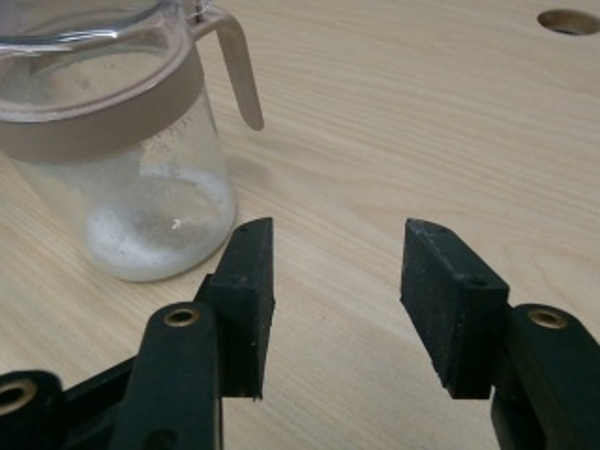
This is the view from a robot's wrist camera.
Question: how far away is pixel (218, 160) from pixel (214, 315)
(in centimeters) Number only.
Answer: 12.2

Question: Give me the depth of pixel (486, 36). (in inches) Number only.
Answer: 12.7

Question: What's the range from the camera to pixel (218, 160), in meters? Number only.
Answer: 0.181

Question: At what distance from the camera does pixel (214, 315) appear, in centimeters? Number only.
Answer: 6.9

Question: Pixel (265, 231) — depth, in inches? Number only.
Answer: 3.7

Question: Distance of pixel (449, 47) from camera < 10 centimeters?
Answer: no

